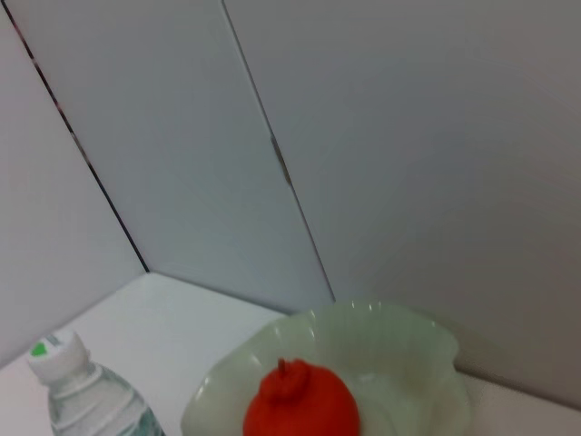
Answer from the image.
How far back from pixel (x=213, y=374) is pixel (x=87, y=134) along the optical axis (mm)? Leave out the unit. -> 259
Pixel (x=540, y=326) — depth (mm)? Leave out the unit. -> 373
Please tell me the depth of pixel (x=65, y=126) as seen from the camera. Answer in mm. Leave out the unit. -> 729
Compute the norm of the vector from pixel (x=65, y=126) to pixel (x=457, y=161). Answer in mm. Leave out the unit. -> 563
How far into the scene is pixel (x=457, y=161), counting from the camera (mm)? Leave out the unit. -> 348
